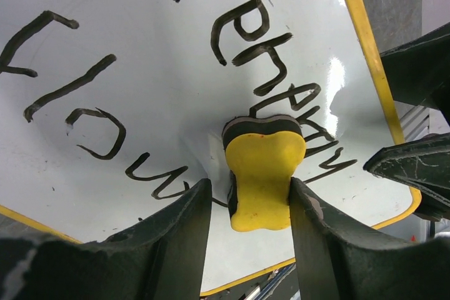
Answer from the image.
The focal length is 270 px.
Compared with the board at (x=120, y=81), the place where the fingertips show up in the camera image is lower.
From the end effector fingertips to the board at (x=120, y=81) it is 8 centimetres.
